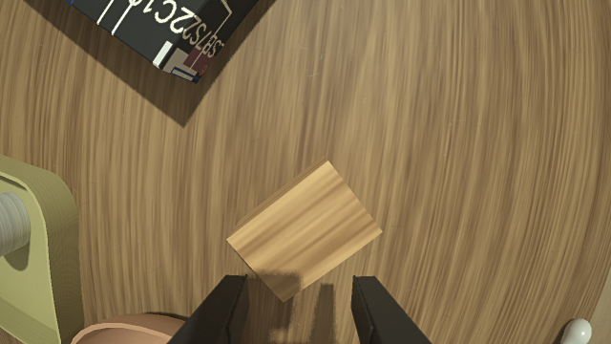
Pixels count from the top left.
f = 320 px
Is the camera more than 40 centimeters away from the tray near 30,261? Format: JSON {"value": false}
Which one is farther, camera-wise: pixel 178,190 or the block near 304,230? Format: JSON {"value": "pixel 178,190"}
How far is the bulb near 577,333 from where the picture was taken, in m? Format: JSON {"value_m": 0.169}
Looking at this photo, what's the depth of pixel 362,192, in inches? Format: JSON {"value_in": 6.8}
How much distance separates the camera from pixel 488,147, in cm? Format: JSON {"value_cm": 16.9}
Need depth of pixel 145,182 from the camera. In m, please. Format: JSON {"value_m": 0.170}
